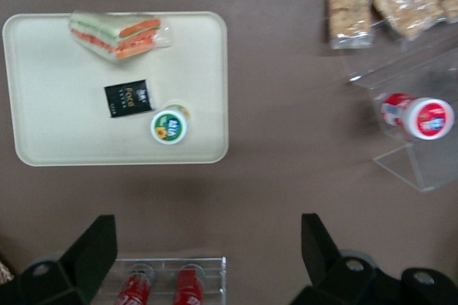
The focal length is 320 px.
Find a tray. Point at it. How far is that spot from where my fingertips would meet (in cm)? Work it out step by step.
Where the fingertips would meet: at (211, 217), depth ≈ 15.5 cm
Tray: at (64, 126), depth ≈ 56.8 cm
Forward = object depth − fingertip depth = 56.8 − 15.5 = 41.3 cm
Right of the fingertips ≈ -29.1 cm
Down from the fingertips ≈ -2.1 cm
Distance = √(forward² + right² + down²) = √(41.3² + (-29.1)² + (-2.1)²) = 50.6 cm
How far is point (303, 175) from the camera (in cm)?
59.4
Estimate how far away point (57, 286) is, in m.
0.088
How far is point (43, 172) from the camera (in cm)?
57.9
